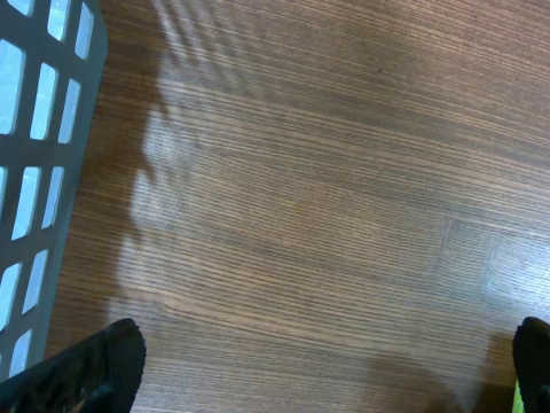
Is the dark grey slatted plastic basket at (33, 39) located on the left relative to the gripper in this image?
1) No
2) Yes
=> 2
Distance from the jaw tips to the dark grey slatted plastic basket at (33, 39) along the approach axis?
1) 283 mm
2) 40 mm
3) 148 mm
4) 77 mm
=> 4
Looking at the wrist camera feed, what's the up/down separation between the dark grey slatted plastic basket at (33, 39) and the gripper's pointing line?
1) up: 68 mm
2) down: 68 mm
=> 1
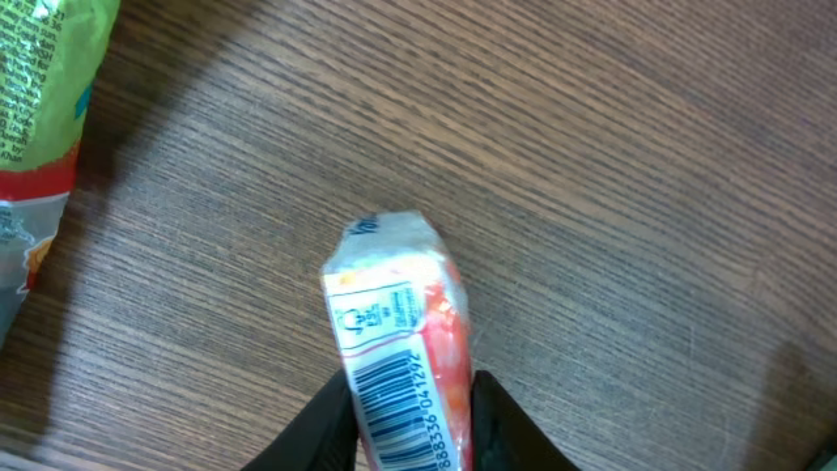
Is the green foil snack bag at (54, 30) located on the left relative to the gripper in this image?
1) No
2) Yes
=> 2
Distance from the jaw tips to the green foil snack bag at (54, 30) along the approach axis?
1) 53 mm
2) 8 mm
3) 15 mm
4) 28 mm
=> 4
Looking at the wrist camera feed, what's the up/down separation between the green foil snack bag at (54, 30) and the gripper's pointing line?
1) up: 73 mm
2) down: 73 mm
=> 1
